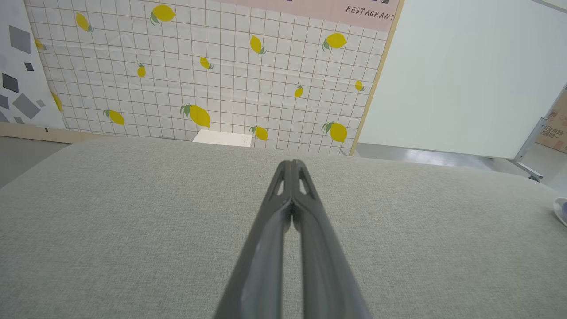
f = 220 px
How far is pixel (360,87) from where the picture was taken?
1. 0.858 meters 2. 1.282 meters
1
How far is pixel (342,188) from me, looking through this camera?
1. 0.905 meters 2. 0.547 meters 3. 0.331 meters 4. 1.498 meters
3
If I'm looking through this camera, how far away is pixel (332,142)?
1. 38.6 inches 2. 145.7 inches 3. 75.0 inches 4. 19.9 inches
1
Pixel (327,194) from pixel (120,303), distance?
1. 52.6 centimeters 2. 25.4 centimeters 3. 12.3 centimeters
2
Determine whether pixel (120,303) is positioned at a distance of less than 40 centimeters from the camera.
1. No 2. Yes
2
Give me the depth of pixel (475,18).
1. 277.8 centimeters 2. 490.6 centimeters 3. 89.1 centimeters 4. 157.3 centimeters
3
